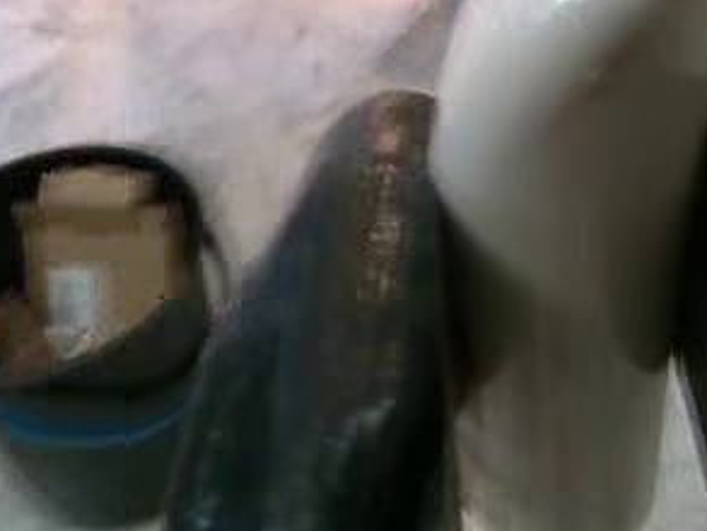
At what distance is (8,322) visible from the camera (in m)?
0.94

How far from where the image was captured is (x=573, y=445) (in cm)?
9.0

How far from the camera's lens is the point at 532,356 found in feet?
0.26

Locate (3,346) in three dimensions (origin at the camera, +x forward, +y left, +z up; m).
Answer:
(0.931, 0.315, -0.070)

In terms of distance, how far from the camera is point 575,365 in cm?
7.9

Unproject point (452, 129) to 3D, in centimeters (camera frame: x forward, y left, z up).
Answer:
(7.0, -0.7, 1.0)

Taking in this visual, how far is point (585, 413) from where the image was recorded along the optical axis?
0.09 meters

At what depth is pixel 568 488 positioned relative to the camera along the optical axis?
96mm

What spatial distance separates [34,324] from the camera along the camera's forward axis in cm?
94.5

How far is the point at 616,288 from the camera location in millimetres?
72

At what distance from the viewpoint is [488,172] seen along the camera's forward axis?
0.227 feet
